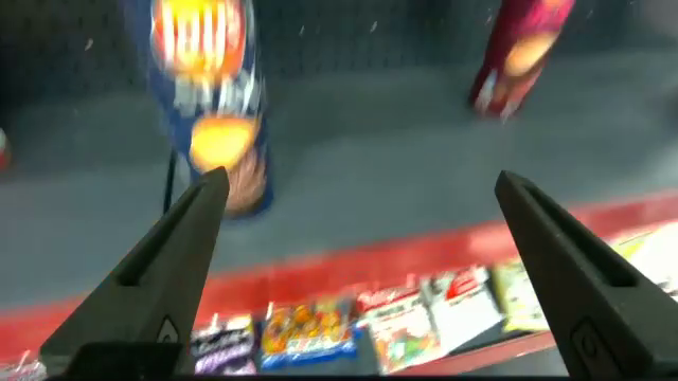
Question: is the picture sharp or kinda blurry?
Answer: kinda blurry

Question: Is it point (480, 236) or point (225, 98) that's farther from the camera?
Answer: point (480, 236)

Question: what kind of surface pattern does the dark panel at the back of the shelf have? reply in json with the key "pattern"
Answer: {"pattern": "rows of small dots or holes"}

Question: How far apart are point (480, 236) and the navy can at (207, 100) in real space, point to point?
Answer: 9.6 inches

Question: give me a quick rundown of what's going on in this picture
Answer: two dark gripper fingers reach in toward a grey shelf with a red front edge. a couple of tall, colourful containers stand on the shelf, and a row of small, bright packets sits below it.

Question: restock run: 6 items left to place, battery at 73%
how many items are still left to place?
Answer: there are 6 items left to place.

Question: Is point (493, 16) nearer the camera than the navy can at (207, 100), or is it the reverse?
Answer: the navy can at (207, 100)

